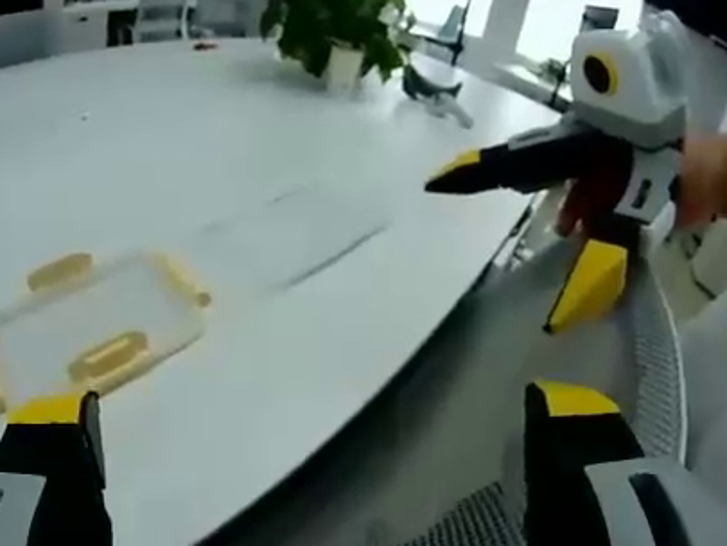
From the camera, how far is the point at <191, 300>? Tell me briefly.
I'd say 291 mm.

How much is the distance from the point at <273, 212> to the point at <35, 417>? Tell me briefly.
Roughly 364 mm.

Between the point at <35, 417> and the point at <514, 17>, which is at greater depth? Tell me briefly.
The point at <514, 17> is further away.

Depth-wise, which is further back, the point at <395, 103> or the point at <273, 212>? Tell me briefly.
Probably the point at <395, 103>.

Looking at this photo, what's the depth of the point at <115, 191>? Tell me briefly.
The depth is 363 mm.

